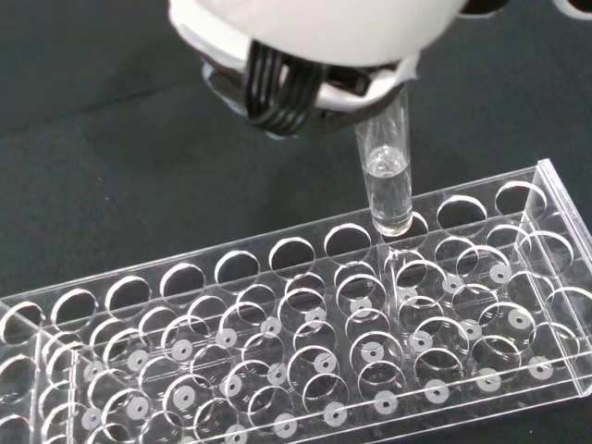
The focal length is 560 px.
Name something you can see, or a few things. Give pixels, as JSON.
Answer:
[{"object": "test tube", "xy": [387, 177]}]

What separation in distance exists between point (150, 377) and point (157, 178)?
13.2 centimetres

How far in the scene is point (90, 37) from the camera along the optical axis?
447 mm

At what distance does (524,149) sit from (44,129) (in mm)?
318

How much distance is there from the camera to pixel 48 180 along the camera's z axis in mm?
376

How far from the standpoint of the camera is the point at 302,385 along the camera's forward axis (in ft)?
0.89

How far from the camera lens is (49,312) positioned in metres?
0.25

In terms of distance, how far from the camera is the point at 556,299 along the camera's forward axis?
25.3cm

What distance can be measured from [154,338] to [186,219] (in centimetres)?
7.8

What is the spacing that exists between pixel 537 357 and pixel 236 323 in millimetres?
145

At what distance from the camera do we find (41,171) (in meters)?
0.38

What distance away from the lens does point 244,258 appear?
316 mm

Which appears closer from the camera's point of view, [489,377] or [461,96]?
[489,377]

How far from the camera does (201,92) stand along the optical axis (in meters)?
0.39

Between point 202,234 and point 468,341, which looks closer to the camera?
point 468,341

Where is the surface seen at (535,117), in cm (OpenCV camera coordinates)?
(13.8, -6.2, 33.3)

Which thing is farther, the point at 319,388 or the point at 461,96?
the point at 461,96

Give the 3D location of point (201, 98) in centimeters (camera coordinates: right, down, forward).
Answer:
(-6.7, -8.6, 39.0)
